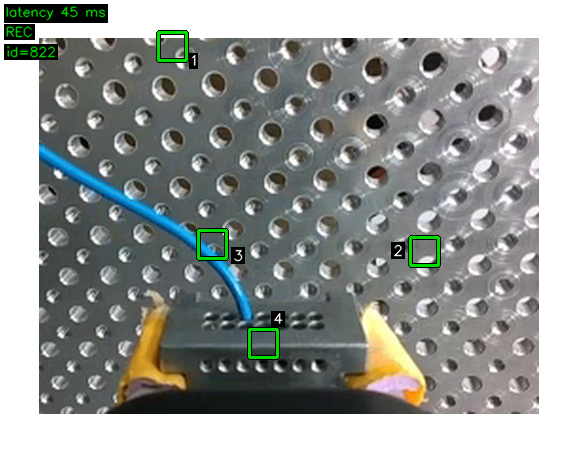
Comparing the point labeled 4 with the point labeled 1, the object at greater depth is the point labeled 1.
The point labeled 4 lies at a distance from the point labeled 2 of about 136 mm.
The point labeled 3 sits 245 mm from the camera.
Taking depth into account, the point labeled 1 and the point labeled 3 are 81 mm apart.
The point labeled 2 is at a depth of 239 mm.
